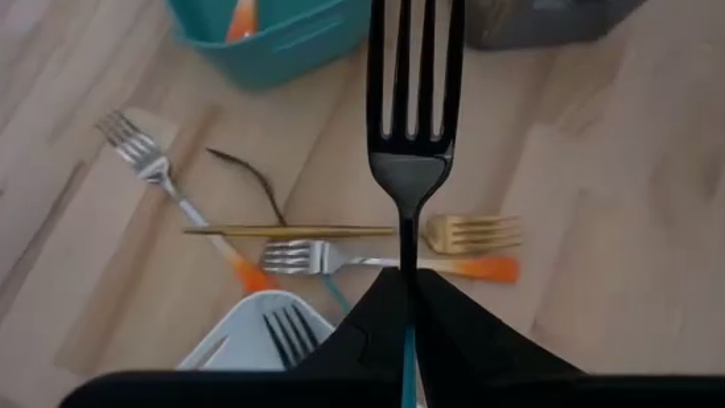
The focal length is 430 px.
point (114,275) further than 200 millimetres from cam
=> Yes.
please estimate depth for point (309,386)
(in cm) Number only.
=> 3.4
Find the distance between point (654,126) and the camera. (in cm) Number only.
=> 31.4
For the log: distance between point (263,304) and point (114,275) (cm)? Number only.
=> 10.2
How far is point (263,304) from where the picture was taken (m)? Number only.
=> 0.278
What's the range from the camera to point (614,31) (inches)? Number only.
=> 13.0
